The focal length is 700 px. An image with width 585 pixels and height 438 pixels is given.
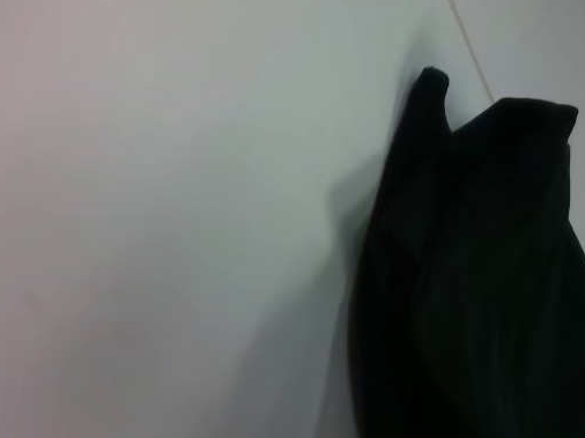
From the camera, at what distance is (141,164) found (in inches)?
5.71

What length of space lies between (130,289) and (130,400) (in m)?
0.021

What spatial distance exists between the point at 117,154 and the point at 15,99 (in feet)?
0.075

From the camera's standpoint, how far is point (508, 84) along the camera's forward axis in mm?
387

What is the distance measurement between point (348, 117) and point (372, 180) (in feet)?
0.075

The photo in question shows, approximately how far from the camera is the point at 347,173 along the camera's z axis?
0.218m

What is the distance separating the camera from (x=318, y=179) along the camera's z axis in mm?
203

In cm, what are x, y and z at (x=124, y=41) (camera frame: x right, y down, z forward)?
(-3.5, -3.7, 14.7)

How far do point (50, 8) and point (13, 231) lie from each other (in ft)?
0.143

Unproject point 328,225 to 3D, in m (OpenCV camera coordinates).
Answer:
(0.011, 0.002, 0.204)

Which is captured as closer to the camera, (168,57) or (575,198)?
(168,57)

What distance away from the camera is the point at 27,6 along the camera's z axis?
128 millimetres

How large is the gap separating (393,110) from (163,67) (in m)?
0.120

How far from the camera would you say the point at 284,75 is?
0.197 metres

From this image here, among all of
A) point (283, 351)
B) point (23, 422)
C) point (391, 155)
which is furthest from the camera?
point (391, 155)

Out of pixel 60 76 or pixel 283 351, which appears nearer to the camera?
pixel 60 76

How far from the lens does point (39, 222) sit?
0.123 meters

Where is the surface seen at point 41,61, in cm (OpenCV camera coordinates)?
(-4.5, -2.8, 12.9)

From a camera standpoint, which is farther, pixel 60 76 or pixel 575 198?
pixel 575 198

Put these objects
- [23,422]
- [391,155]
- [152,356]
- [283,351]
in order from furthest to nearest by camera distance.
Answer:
[391,155] → [283,351] → [152,356] → [23,422]

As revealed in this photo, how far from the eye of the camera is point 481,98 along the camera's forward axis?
0.343m

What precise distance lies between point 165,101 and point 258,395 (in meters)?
0.071

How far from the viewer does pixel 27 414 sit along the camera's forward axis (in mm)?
115
